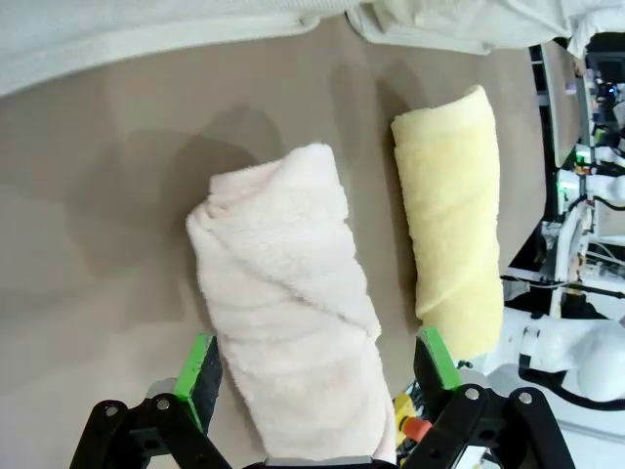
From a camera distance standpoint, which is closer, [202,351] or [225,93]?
[202,351]

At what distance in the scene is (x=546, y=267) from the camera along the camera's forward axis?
1.595m

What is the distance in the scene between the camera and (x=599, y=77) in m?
2.493

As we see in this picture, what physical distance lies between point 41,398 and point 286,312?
126mm

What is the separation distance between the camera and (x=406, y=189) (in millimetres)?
257

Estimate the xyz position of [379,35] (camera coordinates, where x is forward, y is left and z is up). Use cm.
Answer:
(23.2, -5.0, 15.3)

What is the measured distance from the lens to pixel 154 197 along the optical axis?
0.503 feet

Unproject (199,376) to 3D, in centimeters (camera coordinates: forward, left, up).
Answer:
(10.8, 3.8, -4.5)

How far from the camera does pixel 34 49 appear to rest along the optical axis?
83mm

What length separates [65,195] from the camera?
125 mm

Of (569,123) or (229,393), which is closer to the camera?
(229,393)

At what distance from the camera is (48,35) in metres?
0.078

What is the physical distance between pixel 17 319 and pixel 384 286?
0.245 m

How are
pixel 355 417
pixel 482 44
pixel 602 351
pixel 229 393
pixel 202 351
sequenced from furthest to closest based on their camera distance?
pixel 602 351 → pixel 482 44 → pixel 229 393 → pixel 355 417 → pixel 202 351

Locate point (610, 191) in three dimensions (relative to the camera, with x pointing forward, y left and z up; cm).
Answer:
(117.2, -133.5, 22.1)

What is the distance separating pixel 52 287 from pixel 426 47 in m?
0.337

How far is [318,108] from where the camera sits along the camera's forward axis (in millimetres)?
212

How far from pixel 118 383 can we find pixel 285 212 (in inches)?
4.62

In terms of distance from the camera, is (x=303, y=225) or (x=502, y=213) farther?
(x=502, y=213)

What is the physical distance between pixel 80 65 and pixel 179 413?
5.68 inches

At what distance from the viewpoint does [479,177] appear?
0.740 ft

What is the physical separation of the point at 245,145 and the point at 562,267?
74.66 inches

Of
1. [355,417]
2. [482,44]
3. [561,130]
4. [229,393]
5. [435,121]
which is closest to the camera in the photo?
[355,417]
